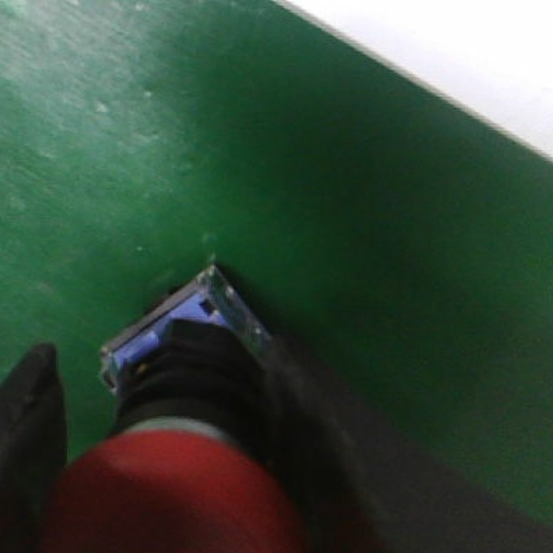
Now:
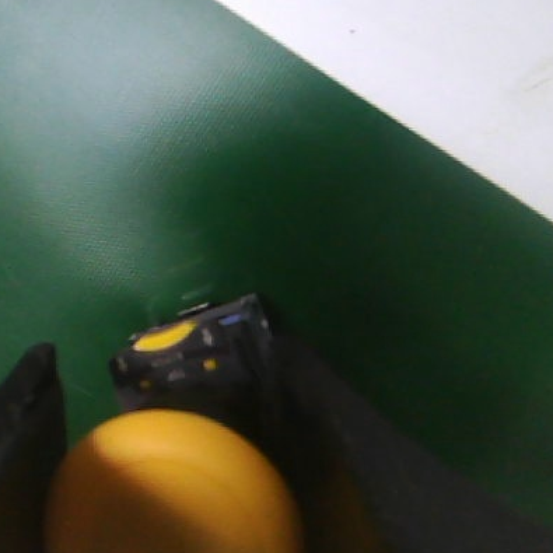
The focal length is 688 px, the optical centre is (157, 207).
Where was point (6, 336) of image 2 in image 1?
[73, 360]
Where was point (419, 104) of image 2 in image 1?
[490, 68]
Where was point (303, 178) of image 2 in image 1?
[383, 188]
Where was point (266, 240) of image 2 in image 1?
[343, 254]
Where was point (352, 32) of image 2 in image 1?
out of view
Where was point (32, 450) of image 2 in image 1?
on the gripper
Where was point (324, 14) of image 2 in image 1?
out of view
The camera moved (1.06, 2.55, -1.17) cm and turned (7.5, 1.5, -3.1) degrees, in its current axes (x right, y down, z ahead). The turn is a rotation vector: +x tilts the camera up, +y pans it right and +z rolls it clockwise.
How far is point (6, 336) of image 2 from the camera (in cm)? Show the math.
Match in image 1: (73, 360)
Lens distortion: small
Corrected for the turn = (73, 360) rotated by (-7.5, -1.5, 3.1) degrees = (40, 453)
Disparity in y = 453 - 336 = 117 px
Pixels from centre = 453 - 207 = 246 px
Depth = (focal length * move down - pixels from centre * move ahead) / disparity = (688 * 2.55 - 246 * (-1.17)) / 117 = (1754.4 - (-287.82)) / 117 = 2042.22 / 117 = 17.5 cm
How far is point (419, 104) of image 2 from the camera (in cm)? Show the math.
Match in image 1: (490, 68)
Lens distortion: small
Corrected for the turn = (490, 68) rotated by (-7.5, -1.5, 3.1) degrees = (467, 178)
Disparity in y = 178 - 104 = 74 px
Pixels from centre = 178 - 207 = -29 px
Depth = (focal length * move down - pixels from centre * move ahead) / disparity = (688 * 2.55 - (-29) * (-1.17)) / 74 = (1754.4 - 33.93) / 74 = 1720.47 / 74 = 23.2 cm
